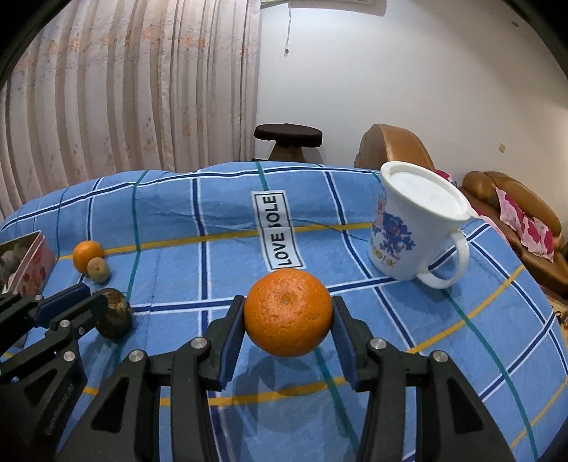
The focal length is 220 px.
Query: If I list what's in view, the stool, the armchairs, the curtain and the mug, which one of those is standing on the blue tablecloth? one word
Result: Mug
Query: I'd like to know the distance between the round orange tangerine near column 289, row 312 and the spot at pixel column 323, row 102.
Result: 234.0 centimetres
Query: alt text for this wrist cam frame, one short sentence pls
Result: A black gripper holds an orange fruit above a blue striped tablecloth.
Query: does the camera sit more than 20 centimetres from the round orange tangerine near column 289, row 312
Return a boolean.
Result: false
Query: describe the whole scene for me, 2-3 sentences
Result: A table with a blue striped cloth fills most of the view, with a white mug with a blue floral design on the right and some small round fruits and part of a patterned box on the left. A black gripper has a round orange fruit between its fingers in the middle. Behind the table are a pale curtain, a dark-topped stool and brown leather-look seats, one with pink patterned cushions.
